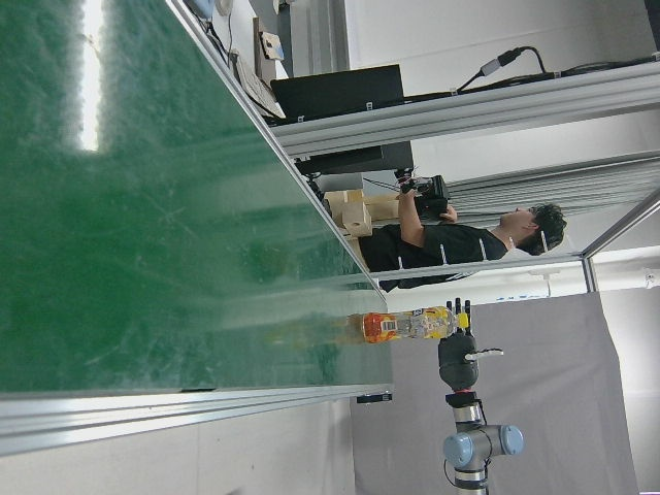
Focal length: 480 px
1. distance the surface at (229, 200) and the bottle @ (407, 326)
Approximately 80.4 centimetres
2. Please identify which of the bottle @ (407, 326) and the surface at (295, 297) is nearest the camera.
The surface at (295, 297)
3. I want to know how far the surface at (173, 102) is from the camera.
Approximately 30.1 centimetres
4. Which object lies further away from the lens, the surface at (229, 200) or the surface at (60, 335)?
The surface at (229, 200)
5. Which one is more distant from the lens: the surface at (245, 351) or the surface at (611, 410)?
The surface at (611, 410)
